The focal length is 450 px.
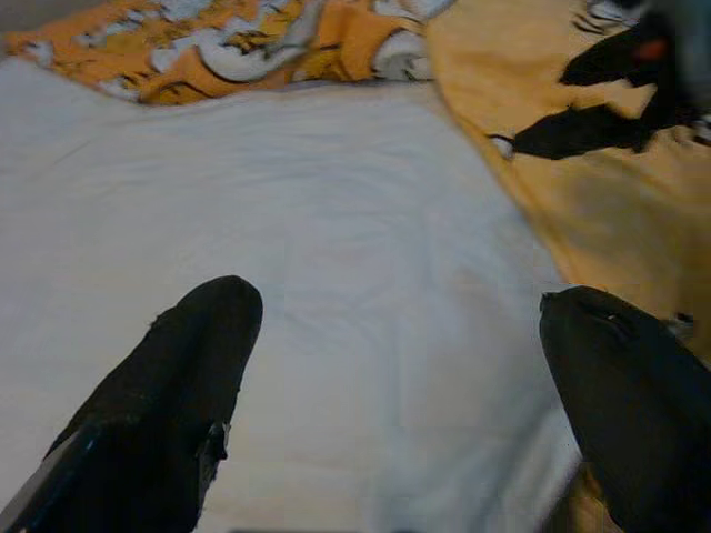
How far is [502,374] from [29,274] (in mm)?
443

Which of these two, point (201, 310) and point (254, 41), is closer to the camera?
point (201, 310)

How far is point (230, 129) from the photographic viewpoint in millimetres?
568

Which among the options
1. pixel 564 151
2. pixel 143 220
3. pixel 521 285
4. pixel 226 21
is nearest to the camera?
pixel 564 151

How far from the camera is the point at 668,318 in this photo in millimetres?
386

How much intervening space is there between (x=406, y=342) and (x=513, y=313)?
0.284 feet

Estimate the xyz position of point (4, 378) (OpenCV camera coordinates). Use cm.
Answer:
(-27.7, 8.8, 34.9)

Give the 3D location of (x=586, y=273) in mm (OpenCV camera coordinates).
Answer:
(179, 7, 356)

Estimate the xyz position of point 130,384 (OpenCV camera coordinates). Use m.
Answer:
(-0.032, 0.017, 0.062)

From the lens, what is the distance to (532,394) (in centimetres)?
32.4

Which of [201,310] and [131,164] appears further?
[131,164]

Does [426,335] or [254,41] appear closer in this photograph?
[426,335]

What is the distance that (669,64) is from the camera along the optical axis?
9.28 inches

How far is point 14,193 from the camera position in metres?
0.546

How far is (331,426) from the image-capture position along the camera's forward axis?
291 millimetres

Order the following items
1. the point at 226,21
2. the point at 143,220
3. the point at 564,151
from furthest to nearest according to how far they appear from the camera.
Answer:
the point at 226,21 → the point at 143,220 → the point at 564,151

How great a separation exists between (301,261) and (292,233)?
3.8 cm

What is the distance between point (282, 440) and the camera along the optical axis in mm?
287

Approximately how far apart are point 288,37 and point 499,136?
32.7cm

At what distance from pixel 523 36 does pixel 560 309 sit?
0.483 meters

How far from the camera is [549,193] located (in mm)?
384

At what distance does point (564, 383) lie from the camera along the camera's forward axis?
87mm

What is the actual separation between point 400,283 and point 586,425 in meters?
0.280
